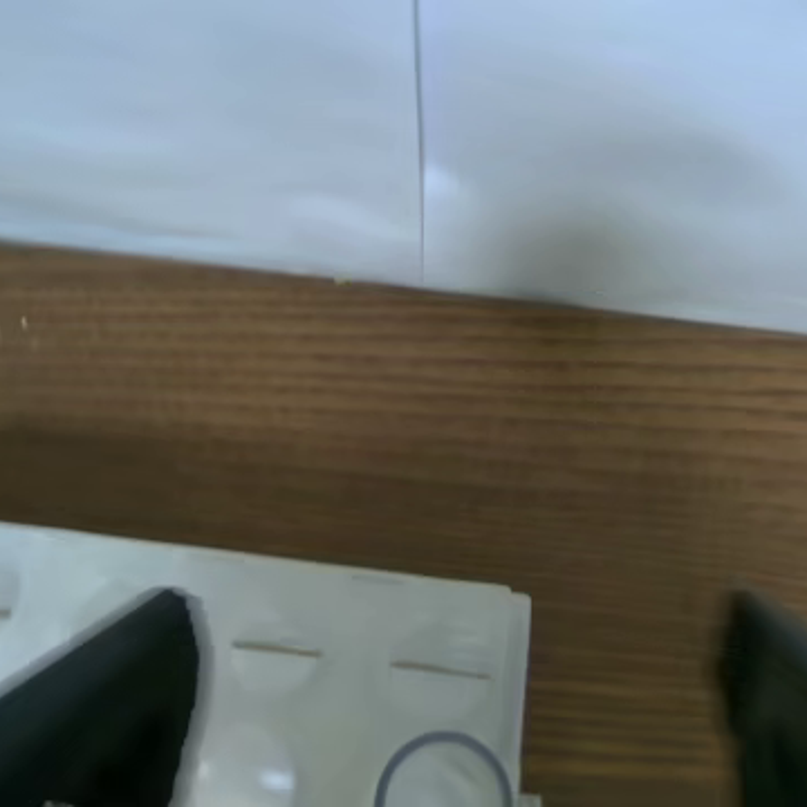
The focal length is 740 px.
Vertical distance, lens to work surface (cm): 23
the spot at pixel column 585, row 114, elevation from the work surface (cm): 9
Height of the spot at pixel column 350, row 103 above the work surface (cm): 8
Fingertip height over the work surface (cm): 13
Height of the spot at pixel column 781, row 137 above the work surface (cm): 9
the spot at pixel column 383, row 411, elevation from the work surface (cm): 0
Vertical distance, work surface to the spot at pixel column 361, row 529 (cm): 0
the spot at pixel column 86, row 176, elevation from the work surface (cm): 4
